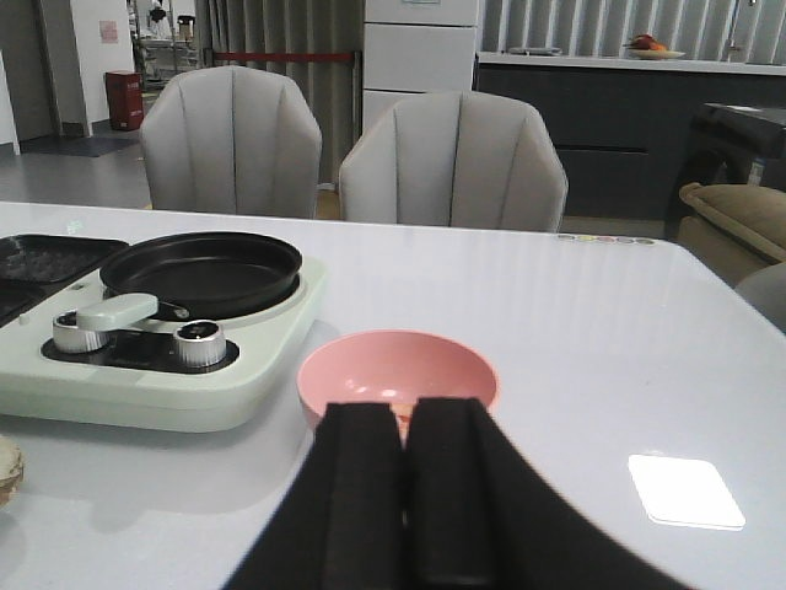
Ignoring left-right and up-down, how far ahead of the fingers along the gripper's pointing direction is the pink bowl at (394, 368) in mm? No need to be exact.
Approximately 293 millimeters
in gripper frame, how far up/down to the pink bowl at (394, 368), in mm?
Down 143 millimeters
